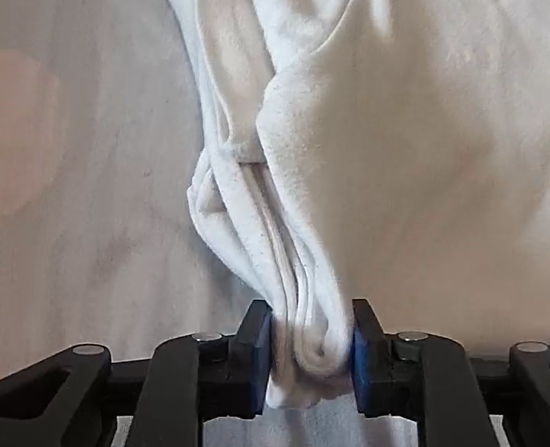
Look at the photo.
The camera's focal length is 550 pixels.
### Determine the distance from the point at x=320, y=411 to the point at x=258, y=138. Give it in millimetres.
106 millimetres

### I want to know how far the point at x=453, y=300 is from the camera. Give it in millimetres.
175 millimetres

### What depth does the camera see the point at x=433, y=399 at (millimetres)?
81 millimetres

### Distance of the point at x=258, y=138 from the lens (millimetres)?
170 millimetres

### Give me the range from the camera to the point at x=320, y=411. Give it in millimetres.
200 millimetres

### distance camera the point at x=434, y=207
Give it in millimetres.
182 millimetres

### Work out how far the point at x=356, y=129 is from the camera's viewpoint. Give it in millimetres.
171 millimetres

